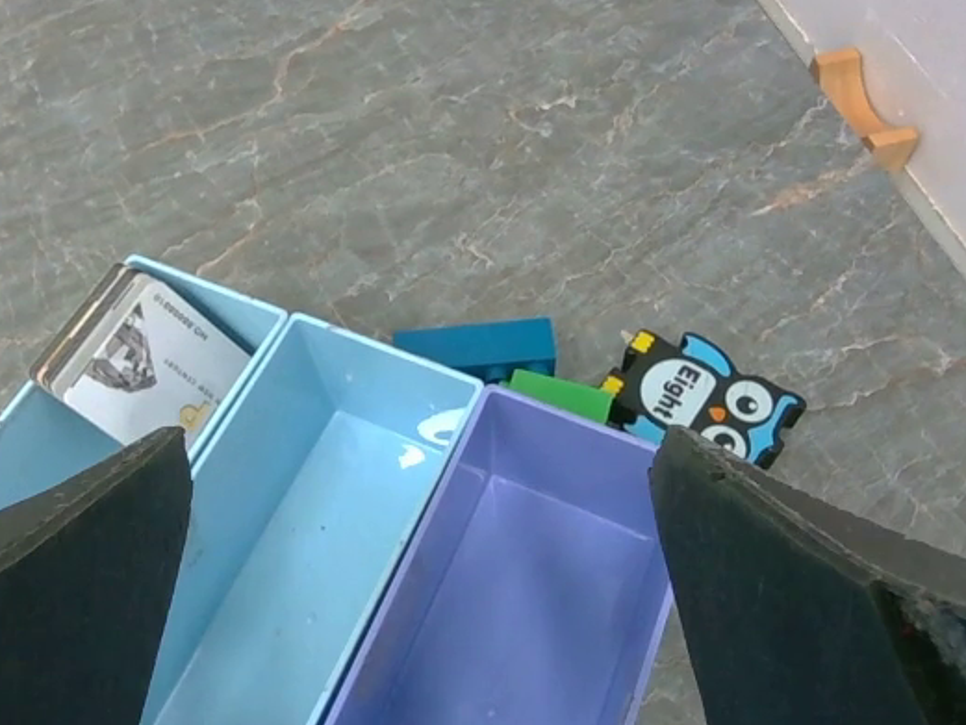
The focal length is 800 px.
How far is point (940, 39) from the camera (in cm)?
35.8
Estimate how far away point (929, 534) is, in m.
0.294
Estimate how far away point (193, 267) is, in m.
0.391
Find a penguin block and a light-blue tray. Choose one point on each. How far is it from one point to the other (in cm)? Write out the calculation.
Penguin block: at (679, 386), depth ≈ 31.4 cm
Light-blue tray: at (319, 464), depth ≈ 32.5 cm
Offset across the image ≈ 14.6 cm
Depth offset = 32.5 - 31.4 = 1.1 cm
Distance = sqrt(offset across the image^2 + depth offset^2) = sqrt(14.6^2 + 1.1^2) = 14.6 cm
